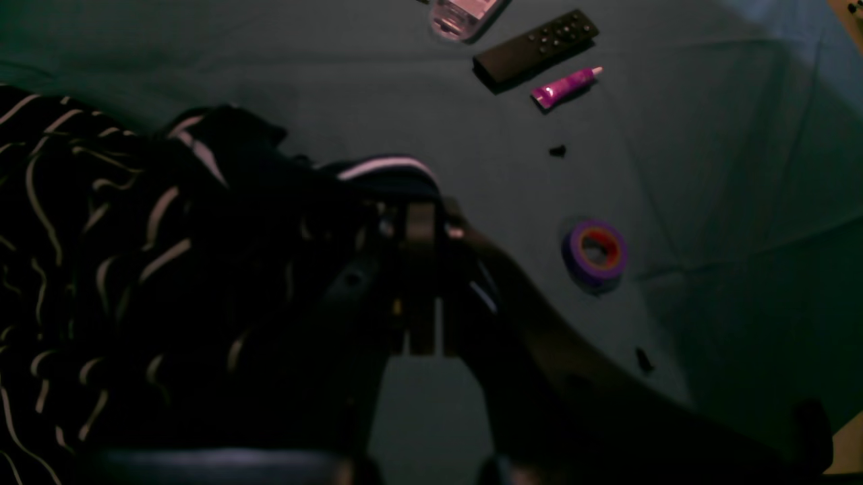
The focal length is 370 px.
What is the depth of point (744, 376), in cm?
30.0
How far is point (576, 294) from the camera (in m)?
0.30
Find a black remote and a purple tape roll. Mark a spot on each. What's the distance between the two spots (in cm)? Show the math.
Black remote: at (536, 45), depth ≈ 37.4 cm
Purple tape roll: at (597, 251), depth ≈ 31.1 cm
Offset across the image ≈ 21.0 cm
Depth offset = 37.4 - 31.1 = 6.3 cm
Straight-line distance = √(offset across the image² + depth offset²) = √(21.0² + 6.3²) = 21.9 cm
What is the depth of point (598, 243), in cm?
31.2
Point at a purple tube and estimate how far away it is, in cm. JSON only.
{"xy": [564, 85], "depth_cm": 36.4}
